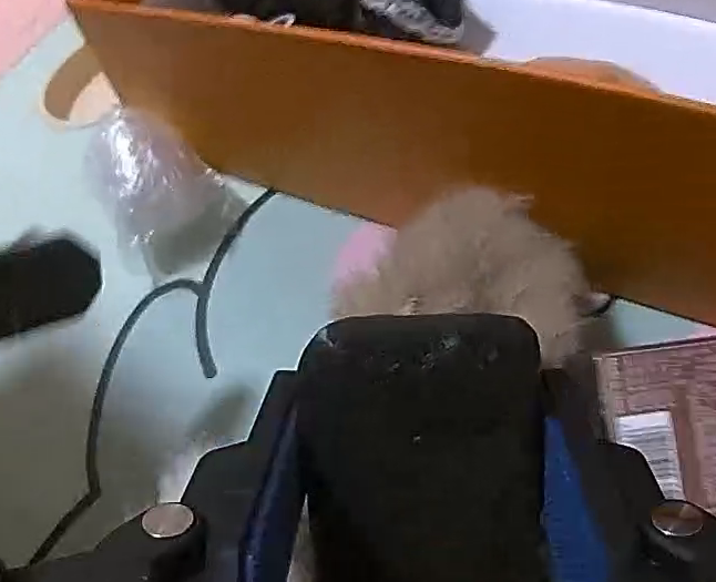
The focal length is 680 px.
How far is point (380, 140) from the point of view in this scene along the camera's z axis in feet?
0.506

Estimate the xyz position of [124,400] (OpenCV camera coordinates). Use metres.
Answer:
(-0.063, 0.030, 0.176)

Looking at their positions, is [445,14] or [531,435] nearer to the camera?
[531,435]

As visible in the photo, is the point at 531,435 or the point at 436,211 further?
the point at 436,211

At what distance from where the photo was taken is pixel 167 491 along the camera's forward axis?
0.157 m

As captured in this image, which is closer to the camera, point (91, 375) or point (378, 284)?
point (378, 284)

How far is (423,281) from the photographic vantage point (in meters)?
0.137

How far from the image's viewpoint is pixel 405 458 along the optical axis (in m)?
0.102

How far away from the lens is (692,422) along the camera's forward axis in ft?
0.395

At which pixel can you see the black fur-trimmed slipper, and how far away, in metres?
[425,487], 0.101 metres

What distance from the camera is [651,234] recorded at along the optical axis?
132mm

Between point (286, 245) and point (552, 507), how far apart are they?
0.118m

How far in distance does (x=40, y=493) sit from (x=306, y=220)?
0.109 metres

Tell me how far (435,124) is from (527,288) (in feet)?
0.128

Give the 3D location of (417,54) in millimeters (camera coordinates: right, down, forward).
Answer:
(11, -45, 125)

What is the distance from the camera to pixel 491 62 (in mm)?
118

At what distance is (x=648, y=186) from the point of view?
121 mm

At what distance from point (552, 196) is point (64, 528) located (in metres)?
0.143
